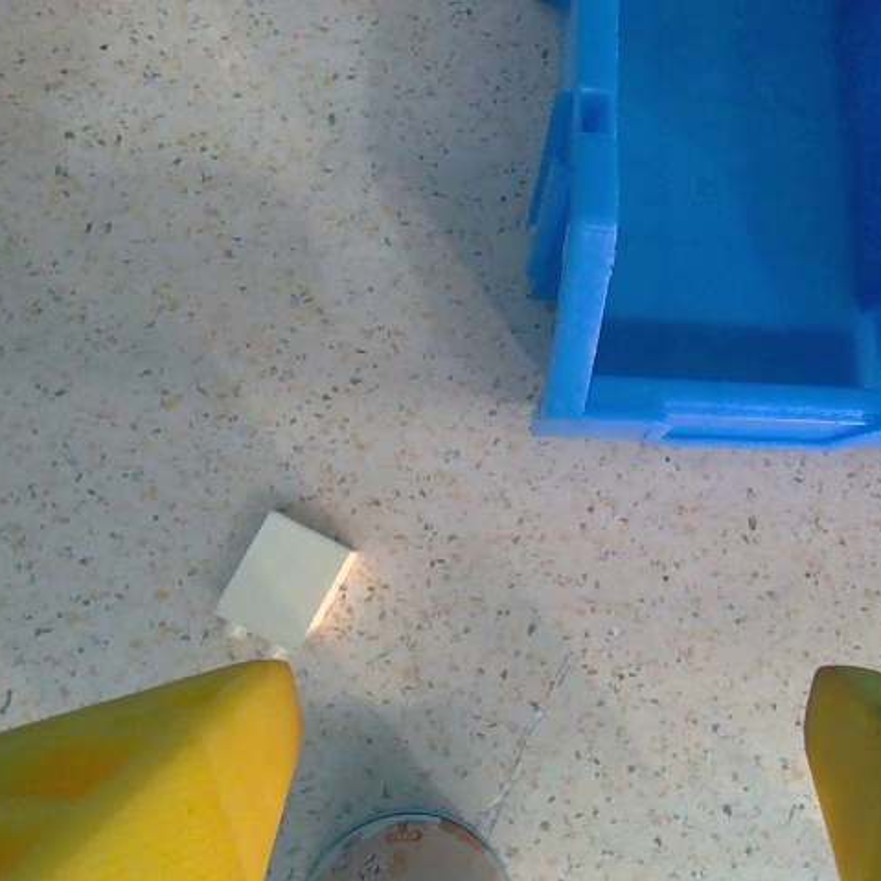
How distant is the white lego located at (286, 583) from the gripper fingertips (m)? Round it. It measures 0.17 m.
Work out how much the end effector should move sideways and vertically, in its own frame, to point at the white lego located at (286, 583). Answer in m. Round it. It's 0.09 m to the left and 0.08 m down in the gripper's frame.
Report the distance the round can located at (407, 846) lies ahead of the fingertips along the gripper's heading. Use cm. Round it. Roughly 7 cm ahead of the tips.
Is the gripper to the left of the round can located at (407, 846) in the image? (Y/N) N
